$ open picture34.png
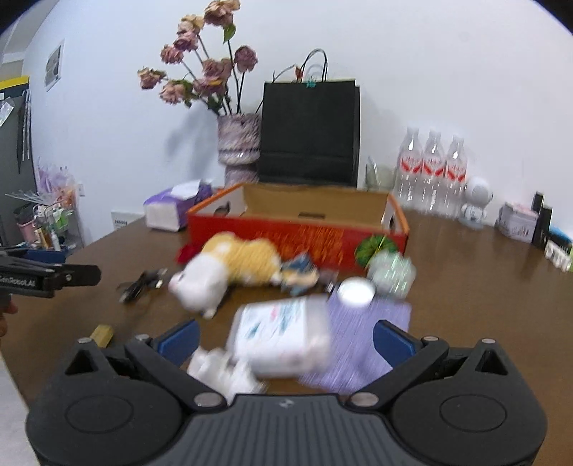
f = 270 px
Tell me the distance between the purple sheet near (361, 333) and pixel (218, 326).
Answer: They're about 15.0 cm apart.
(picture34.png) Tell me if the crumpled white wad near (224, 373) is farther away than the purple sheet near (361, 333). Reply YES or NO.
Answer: NO
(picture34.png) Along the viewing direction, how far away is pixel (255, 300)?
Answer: Its depth is about 31.6 cm.
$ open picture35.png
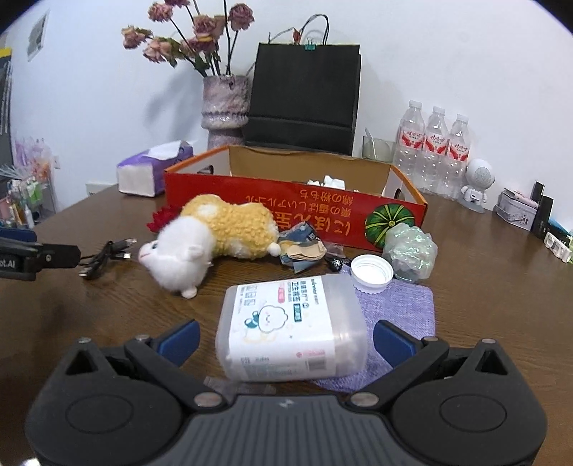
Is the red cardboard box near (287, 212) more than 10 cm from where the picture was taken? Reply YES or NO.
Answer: YES
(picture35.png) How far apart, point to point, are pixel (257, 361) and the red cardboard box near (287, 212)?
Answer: Roughly 20.3 cm in a straight line.
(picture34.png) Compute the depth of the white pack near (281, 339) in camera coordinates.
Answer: Its depth is about 19.7 cm.
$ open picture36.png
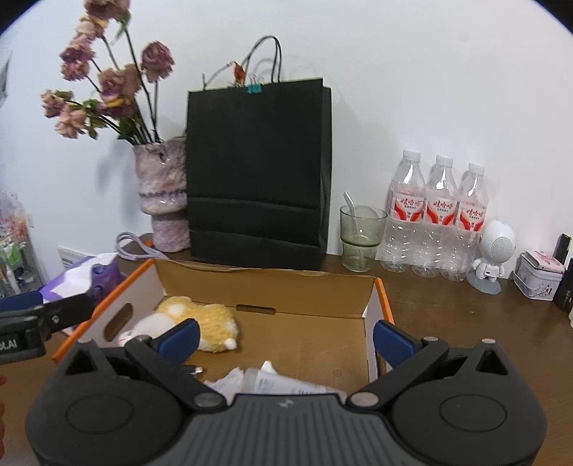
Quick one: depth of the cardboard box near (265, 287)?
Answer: 35.8 cm.
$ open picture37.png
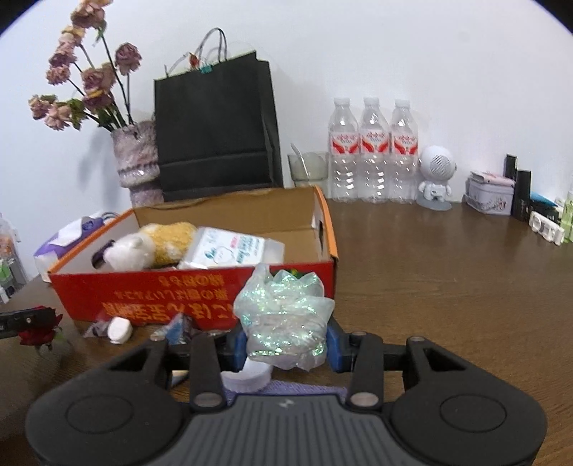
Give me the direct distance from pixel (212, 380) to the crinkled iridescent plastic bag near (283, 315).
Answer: My estimate is 6.7 cm.
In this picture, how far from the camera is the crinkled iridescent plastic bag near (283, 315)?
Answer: Roughly 12.9 cm.
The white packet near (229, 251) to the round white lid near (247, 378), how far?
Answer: approx 10.8 cm
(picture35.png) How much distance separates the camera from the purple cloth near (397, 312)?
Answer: Its depth is about 21.3 cm.
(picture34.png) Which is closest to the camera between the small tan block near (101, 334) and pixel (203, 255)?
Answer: It's the small tan block near (101, 334).
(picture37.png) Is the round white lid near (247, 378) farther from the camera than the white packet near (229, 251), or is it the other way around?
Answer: The more distant is the white packet.
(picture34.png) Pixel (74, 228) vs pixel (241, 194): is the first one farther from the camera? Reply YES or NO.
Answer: YES
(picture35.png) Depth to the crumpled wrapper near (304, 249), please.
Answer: Around 25.9 cm.
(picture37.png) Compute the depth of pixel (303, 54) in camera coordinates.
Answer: Close to 45.1 cm.
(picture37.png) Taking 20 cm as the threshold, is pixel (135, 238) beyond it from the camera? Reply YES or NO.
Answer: YES
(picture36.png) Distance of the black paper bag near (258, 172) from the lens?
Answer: It's roughly 41.2 cm from the lens.
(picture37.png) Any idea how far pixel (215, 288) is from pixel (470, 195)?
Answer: Approximately 59.3 cm.
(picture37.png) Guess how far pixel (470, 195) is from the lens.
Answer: Its depth is about 50.5 cm.
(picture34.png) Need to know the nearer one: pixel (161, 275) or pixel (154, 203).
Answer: It looks like pixel (161, 275) is nearer.
